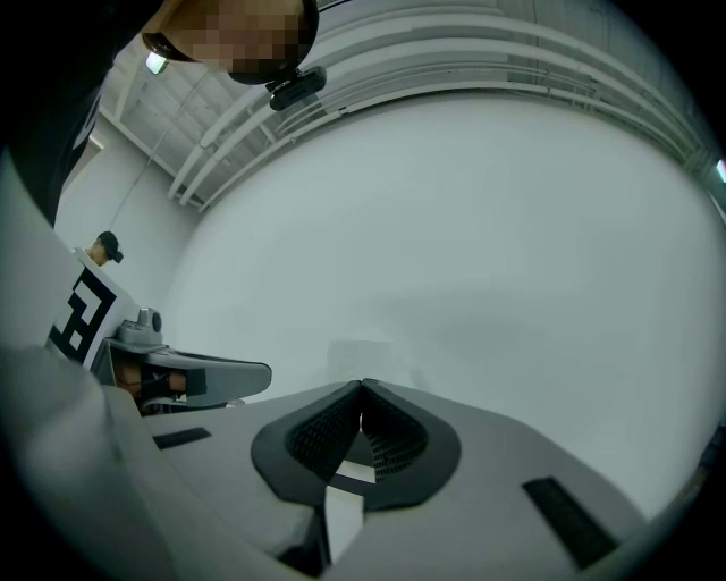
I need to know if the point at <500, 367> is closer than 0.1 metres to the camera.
nope
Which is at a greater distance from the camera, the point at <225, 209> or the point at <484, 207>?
point at <225, 209>
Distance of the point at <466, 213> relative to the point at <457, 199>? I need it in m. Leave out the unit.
0.049
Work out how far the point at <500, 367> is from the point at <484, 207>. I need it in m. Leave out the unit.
0.296
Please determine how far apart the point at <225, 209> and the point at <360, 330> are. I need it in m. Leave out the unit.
1.557
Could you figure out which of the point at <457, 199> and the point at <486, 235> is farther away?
point at <457, 199>
